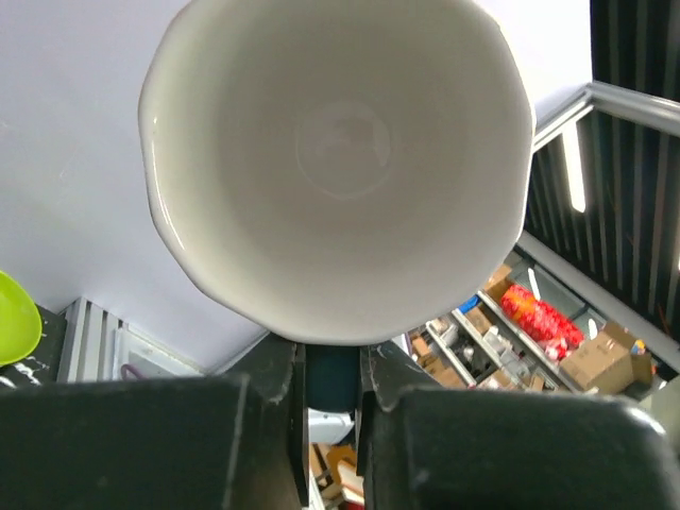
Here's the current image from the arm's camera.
### How far is the spot at pixel [404, 210] from me, looking through this camera in m? Just the number.
0.11

### Less than 2 m from the camera: is that where the spot at pixel [564, 217] is?
No

### Which is farther out, the spot at pixel [309, 38] or the spot at pixel [638, 39]?
spot at pixel [638, 39]

### Please give distance of the spot at pixel [336, 87] from the spot at pixel [564, 217]. Give it in m. Just the number.
3.96

### What distance separates the spot at pixel [627, 305] from the camera in m? Just the number.
3.47

